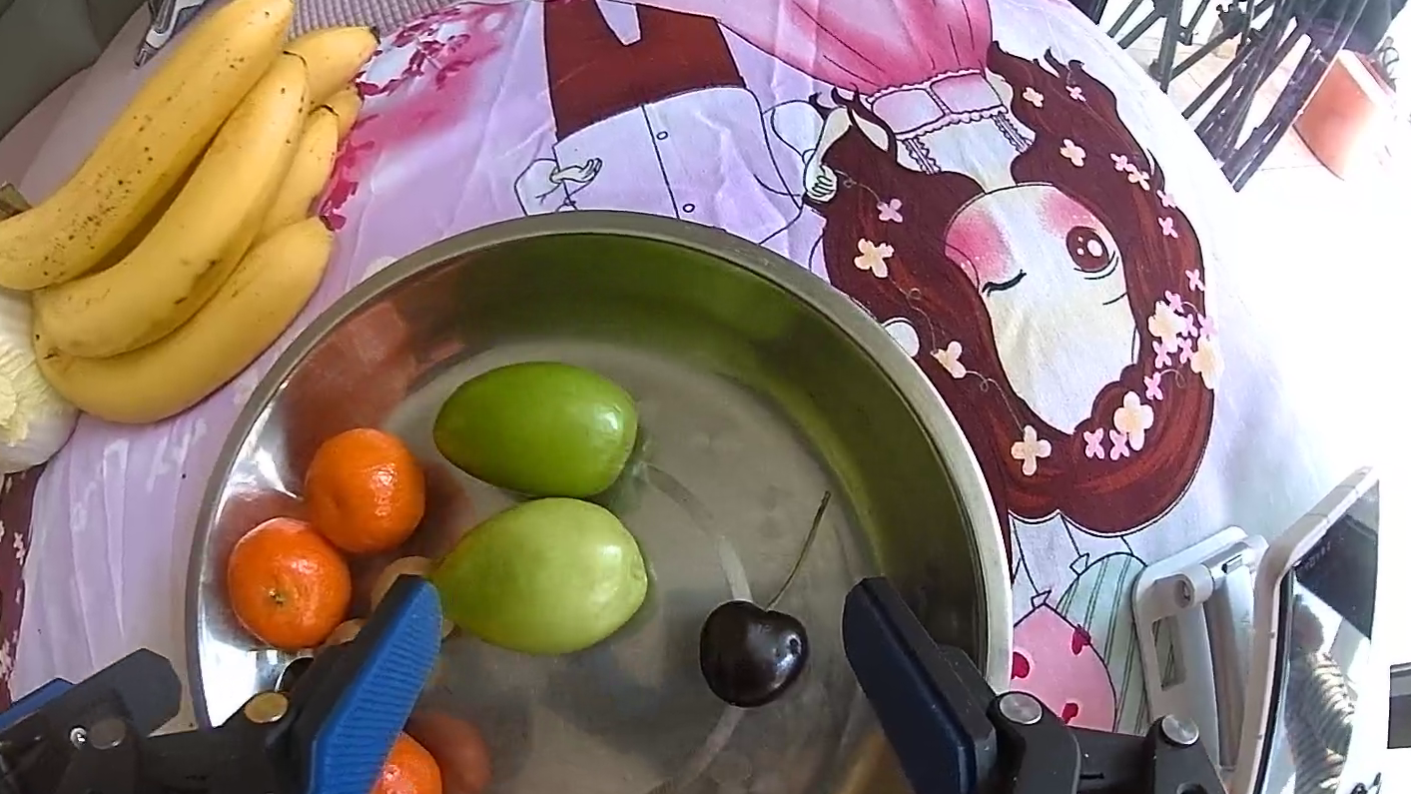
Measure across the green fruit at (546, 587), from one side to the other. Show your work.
Physical span ~ 3.8 cm
Edge pixels: (506, 510), (580, 650)
Span in the image = sqrt((580 - 506)**2 + (650 - 510)**2) = 158 px
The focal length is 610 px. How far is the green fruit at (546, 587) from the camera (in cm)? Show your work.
Depth = focal length * physical span / span in the image = 610 * 3.8 / 158 = 14.7 cm
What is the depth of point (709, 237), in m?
0.158
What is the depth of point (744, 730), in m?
0.146
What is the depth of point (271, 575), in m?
0.146
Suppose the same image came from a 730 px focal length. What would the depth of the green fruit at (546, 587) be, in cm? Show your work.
Depth = focal length * physical span / span in the image = 730 * 3.8 / 158 = 17.6 cm
